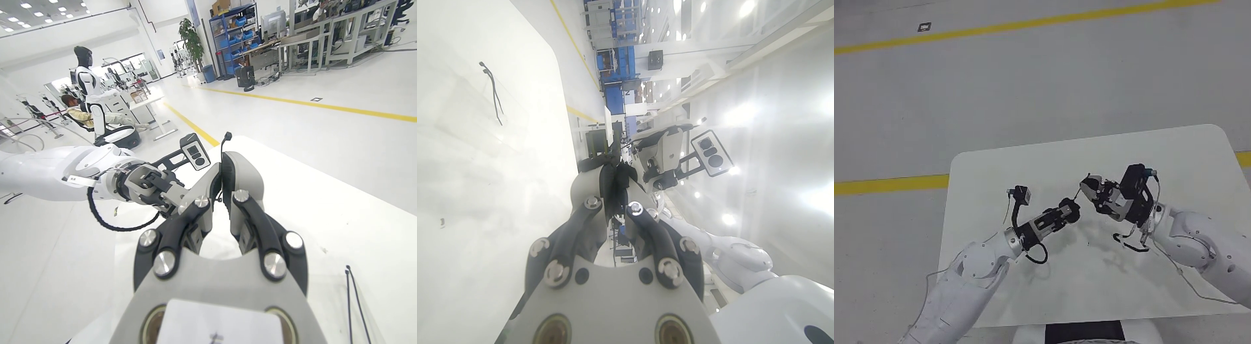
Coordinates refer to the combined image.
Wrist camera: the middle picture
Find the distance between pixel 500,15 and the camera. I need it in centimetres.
29
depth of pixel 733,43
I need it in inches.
155
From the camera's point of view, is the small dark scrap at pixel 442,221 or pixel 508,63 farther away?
pixel 508,63
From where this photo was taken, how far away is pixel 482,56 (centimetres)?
24
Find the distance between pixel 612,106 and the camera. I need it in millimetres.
5904
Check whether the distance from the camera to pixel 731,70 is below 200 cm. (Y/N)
N
